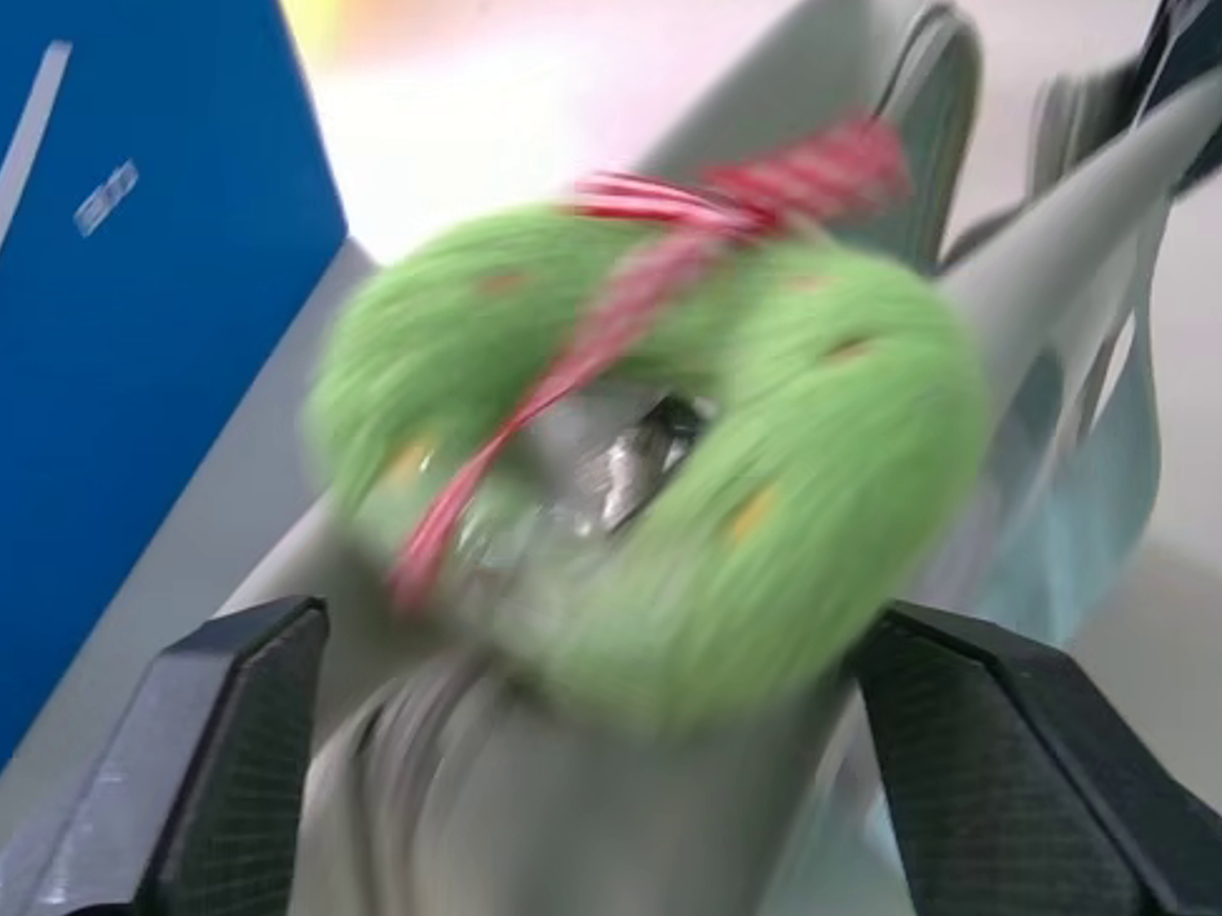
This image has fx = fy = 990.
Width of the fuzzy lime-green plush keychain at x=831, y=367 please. Probably around 0.060 meters.
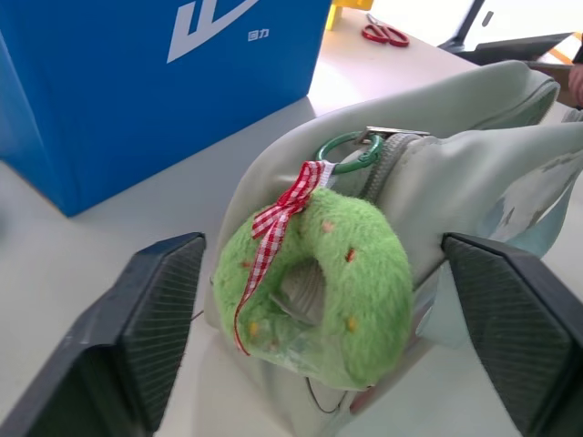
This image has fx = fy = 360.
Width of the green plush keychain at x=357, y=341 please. Probably around 0.060 meters.
